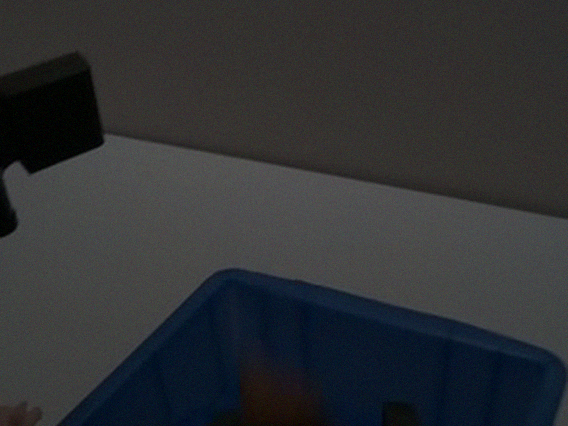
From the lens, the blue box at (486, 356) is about 30cm away.
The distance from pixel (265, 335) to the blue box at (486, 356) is 12cm.
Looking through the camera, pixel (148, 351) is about 31cm away.
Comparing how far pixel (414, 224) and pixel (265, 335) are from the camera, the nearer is pixel (265, 335).
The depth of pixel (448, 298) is 44cm.
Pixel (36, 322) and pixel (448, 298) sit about 28cm from each other.
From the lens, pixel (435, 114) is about 54cm away.
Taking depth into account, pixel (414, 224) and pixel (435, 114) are 9cm apart.
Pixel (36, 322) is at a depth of 45cm.
